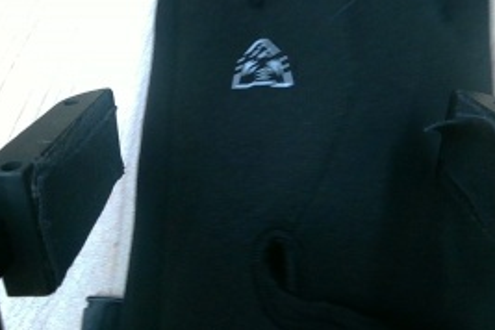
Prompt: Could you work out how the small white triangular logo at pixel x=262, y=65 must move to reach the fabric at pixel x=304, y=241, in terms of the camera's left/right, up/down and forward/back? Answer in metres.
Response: Right 0.010 metres, down 0.045 metres and back 0.016 metres

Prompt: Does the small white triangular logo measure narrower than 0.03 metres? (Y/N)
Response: Y

